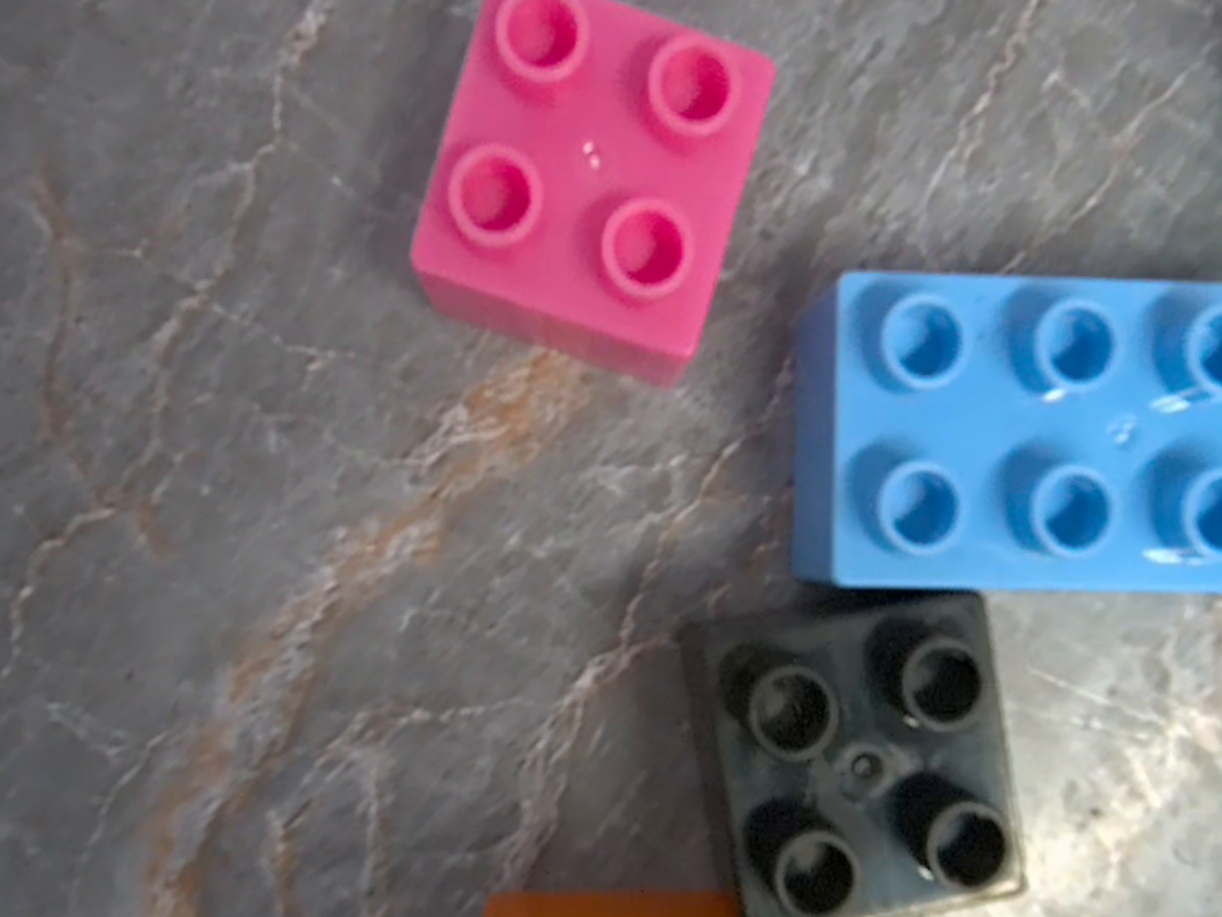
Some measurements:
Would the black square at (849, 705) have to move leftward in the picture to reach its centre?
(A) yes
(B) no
(A)
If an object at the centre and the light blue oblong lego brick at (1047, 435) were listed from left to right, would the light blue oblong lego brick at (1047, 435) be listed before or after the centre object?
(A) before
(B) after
(B)
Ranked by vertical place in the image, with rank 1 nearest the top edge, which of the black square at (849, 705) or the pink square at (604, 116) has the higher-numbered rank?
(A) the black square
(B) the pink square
(A)
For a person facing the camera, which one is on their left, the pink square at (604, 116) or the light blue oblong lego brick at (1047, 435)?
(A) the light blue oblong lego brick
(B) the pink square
(A)
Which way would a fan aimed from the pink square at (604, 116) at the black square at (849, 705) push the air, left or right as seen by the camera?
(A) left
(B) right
(B)
